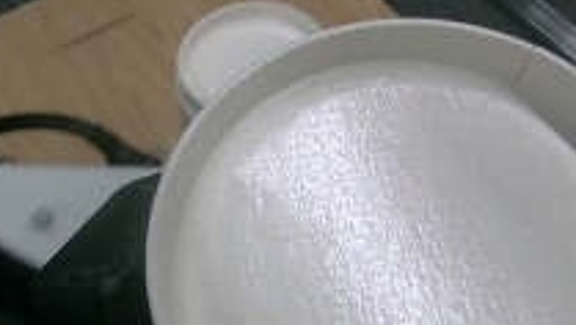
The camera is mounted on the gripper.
What's the camera depth reading for the spot at (x=276, y=229)?
1) 8.1 centimetres 2) 17.4 centimetres
Answer: 1)
Is the spot at (x=431, y=265) farther from the camera than the spot at (x=84, y=92), or is it the other way around?
1) the spot at (x=431, y=265) 2) the spot at (x=84, y=92)
Answer: 2)
Tell me the distance from the viewpoint to the spot at (x=458, y=185).
1) 8.2 centimetres 2) 17.1 centimetres 3) 3.9 centimetres 4) 1.9 centimetres
Answer: 1)
Compute the depth of the spot at (x=73, y=271) in camera coordinates.
1) 3.3 centimetres 2) 7.2 centimetres
Answer: 2)
